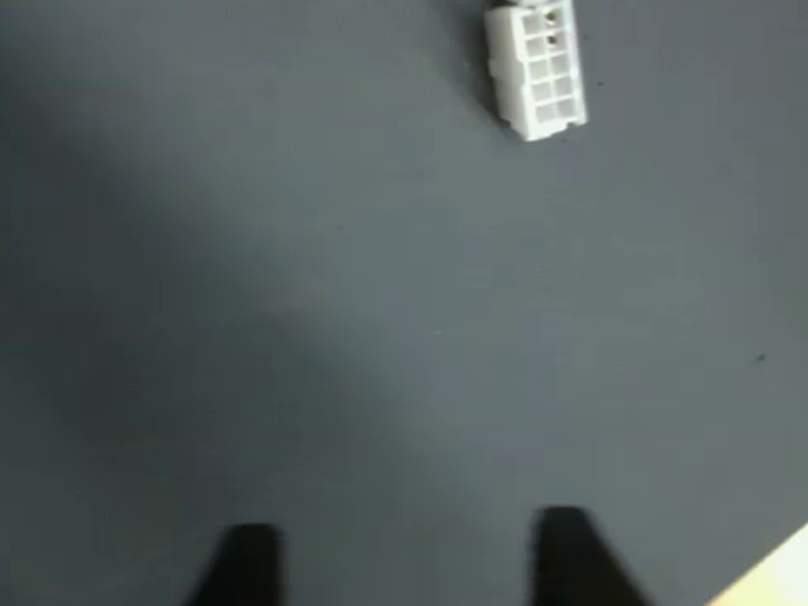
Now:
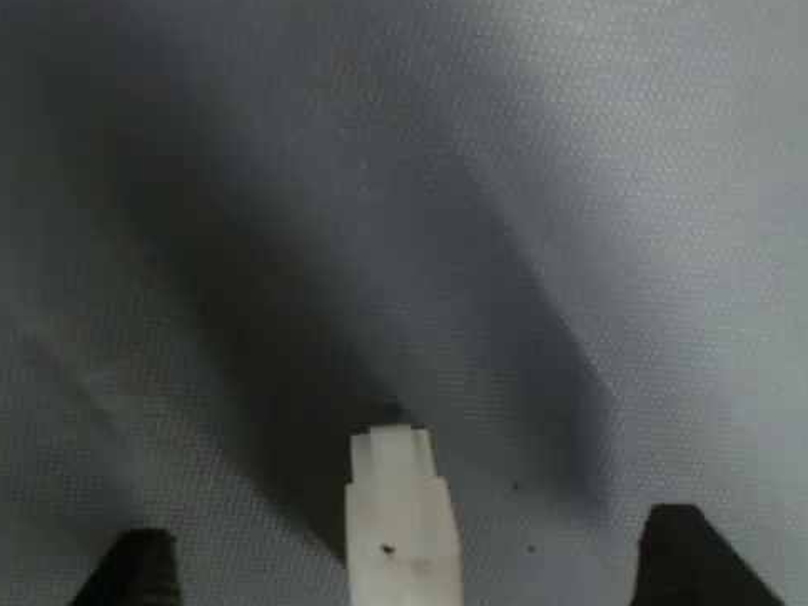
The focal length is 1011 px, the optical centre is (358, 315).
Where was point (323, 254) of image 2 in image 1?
out of view
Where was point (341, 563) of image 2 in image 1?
[489, 128]
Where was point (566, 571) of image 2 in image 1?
[626, 116]
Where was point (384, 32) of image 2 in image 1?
out of view
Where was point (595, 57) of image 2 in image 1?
out of view
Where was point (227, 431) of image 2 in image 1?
[413, 39]
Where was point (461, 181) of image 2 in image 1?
out of view
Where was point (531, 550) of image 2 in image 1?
[602, 104]
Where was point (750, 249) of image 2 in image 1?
out of view
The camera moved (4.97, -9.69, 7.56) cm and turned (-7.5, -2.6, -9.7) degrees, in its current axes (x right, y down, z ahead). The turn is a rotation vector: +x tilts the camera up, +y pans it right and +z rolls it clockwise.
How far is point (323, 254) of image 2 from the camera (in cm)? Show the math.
In image 1: out of view, so can't triangulate
Depth by eye ≈ 12.0 cm
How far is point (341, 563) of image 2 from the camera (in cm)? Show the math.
In image 1: (489, 128)
Lens distortion: small
Without the rotation = (489, 128) rotated by (7.5, 2.6, 9.7) degrees = (583, 16)
Disparity in y = 16 - 563 = -547 px
Pixels from centre = 16 - 315 = -299 px
Depth = (focal length * move down - pixels from centre * move ahead) / disparity = (1011 * (-9.69) - (-299) * 7.56) / (-547) = (-9796.59 - (-2260.44)) / (-547) = -7536.15 / (-547) = 13.8 cm
